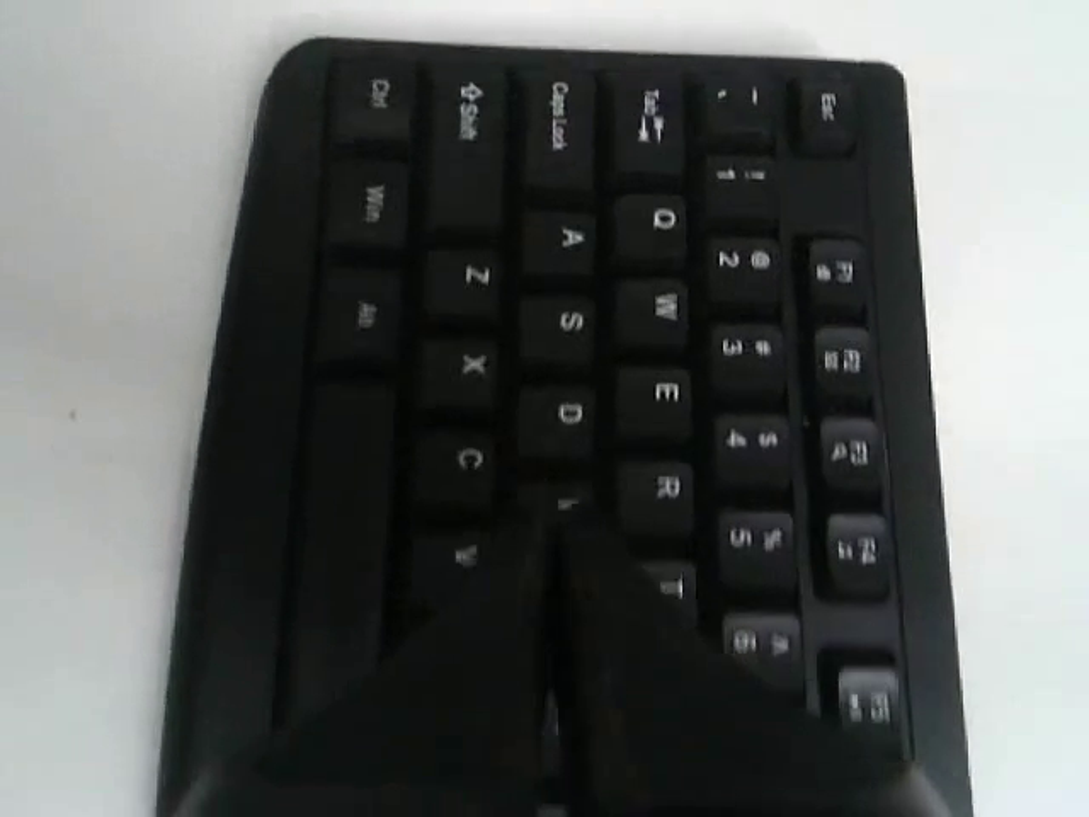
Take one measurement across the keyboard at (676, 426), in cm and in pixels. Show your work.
Physical size ≈ 14.4 cm
Opposite edges: (204, 423), (932, 429)
Apparent size = √((932 - 204)² + (429 - 423)²) = 728 px
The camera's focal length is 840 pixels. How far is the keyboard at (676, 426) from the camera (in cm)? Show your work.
Depth = focal length · physical size / apparent size = 840 · 14.4 / 728 = 16.6 cm
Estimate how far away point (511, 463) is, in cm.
16.0
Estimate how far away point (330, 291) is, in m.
0.166
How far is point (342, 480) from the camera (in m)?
0.158
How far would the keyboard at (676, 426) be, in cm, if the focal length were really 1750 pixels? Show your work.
Depth = focal length · physical size / apparent size = 1750 · 14.4 / 728 = 34.6 cm
